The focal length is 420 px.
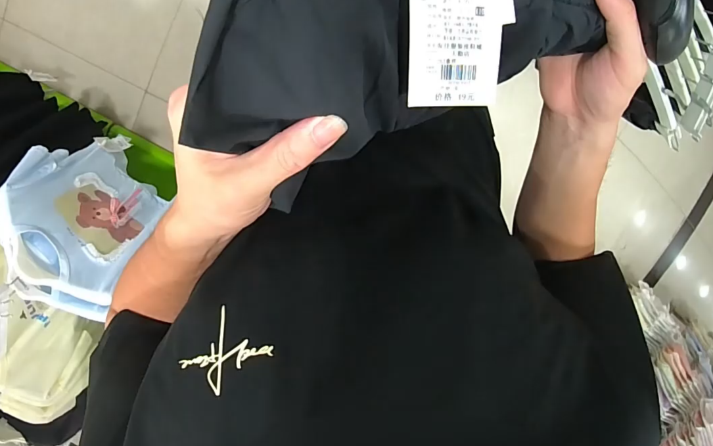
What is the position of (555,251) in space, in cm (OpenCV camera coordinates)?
(20.5, 3.4, 39.1)

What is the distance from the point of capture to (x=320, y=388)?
0.716ft

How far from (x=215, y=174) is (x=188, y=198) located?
0.105ft

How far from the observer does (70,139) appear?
0.886 meters

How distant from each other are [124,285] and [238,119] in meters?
0.274

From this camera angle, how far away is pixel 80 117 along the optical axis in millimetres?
979

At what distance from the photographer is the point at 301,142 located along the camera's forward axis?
21.3cm

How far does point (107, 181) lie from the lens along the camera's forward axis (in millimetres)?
914

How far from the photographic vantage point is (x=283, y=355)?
0.238 metres

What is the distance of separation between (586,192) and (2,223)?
937mm

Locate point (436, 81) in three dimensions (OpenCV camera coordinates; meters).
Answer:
(0.049, -0.079, 0.228)

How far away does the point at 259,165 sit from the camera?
214mm

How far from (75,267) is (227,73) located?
2.382 feet

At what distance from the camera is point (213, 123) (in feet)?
0.630

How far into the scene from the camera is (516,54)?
0.219m

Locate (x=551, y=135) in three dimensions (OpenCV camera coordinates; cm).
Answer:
(16.4, -6.4, 31.1)
